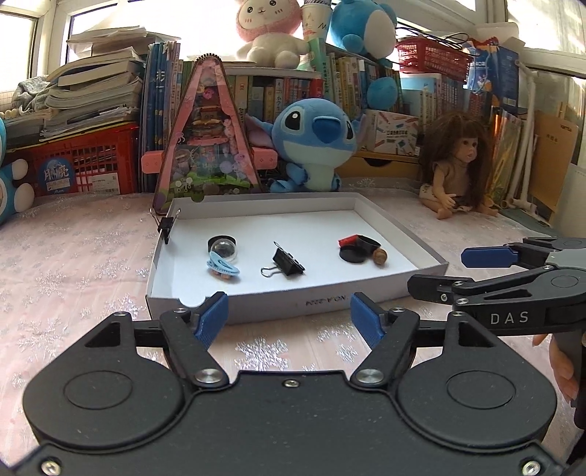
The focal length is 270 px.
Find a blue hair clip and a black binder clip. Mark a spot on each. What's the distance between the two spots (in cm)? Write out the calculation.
Blue hair clip: at (218, 265), depth ≈ 26.9 cm
Black binder clip: at (288, 265), depth ≈ 28.5 cm
Difference across the image ≈ 7.0 cm
Depth difference = 28.5 - 26.9 = 1.6 cm
Distance = sqrt(difference across the image^2 + depth difference^2) = sqrt(7.0^2 + 1.6^2) = 7.2 cm
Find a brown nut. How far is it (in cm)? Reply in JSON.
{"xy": [379, 256], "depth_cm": 31.4}
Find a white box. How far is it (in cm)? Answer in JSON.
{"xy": [308, 223], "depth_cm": 40.5}
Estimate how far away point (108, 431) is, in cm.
3.4
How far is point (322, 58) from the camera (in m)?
0.495
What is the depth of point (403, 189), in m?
0.583
